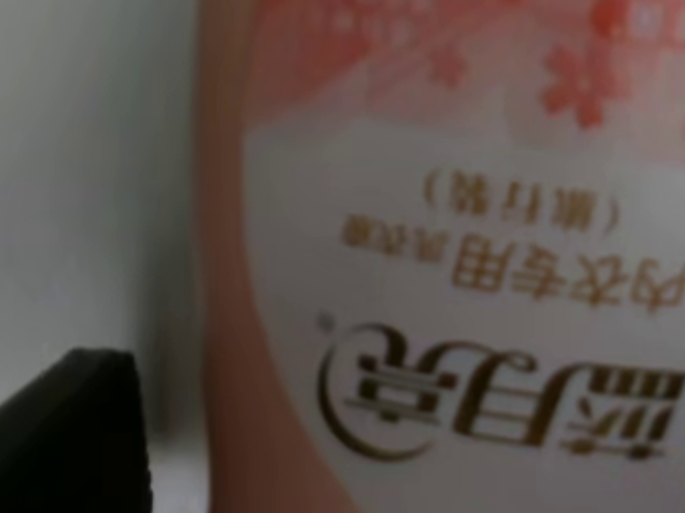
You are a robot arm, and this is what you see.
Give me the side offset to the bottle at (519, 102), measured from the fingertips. left by 0.1 cm
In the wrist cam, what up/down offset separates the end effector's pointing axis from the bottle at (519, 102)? up by 4.1 cm
